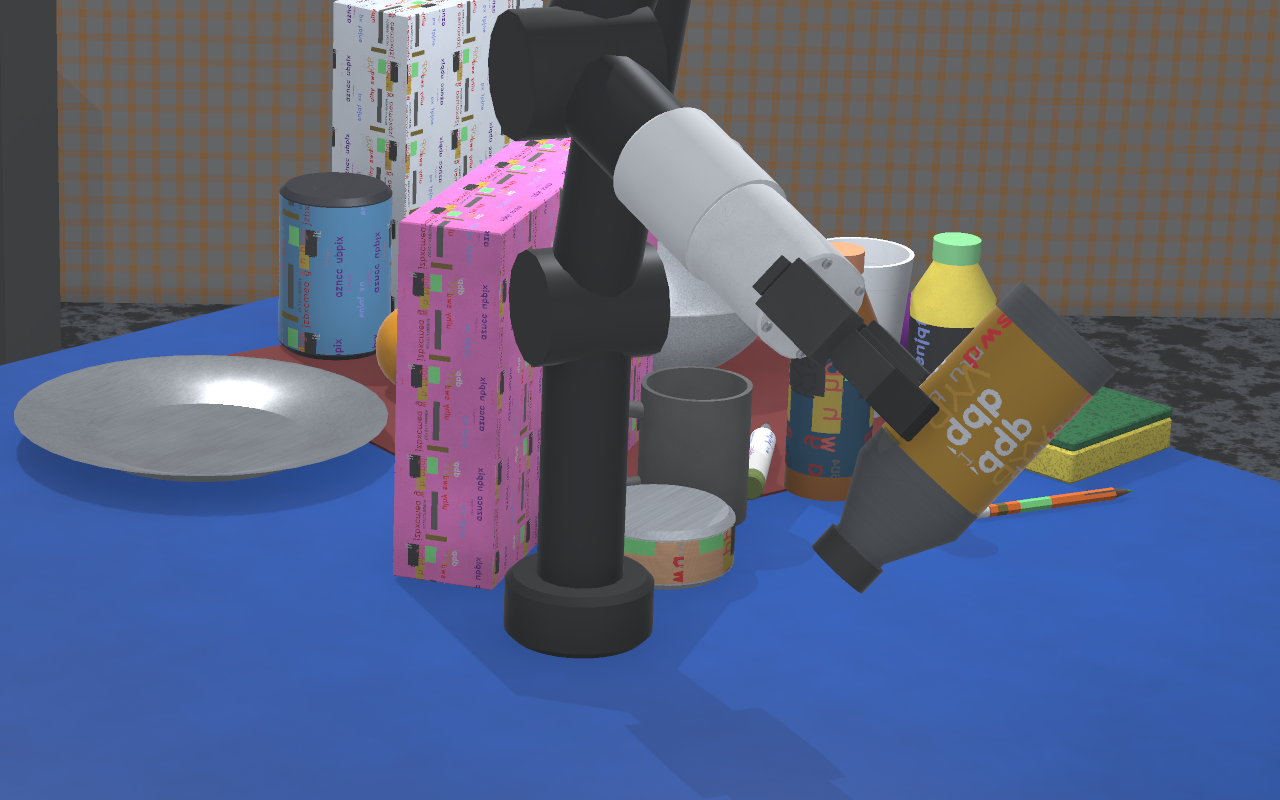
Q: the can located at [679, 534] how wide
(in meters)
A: approximately 0.06 m
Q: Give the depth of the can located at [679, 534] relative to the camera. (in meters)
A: approximately 2.09 m
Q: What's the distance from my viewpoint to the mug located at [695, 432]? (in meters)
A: approximately 2.17 m
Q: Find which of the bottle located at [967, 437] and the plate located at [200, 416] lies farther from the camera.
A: the plate
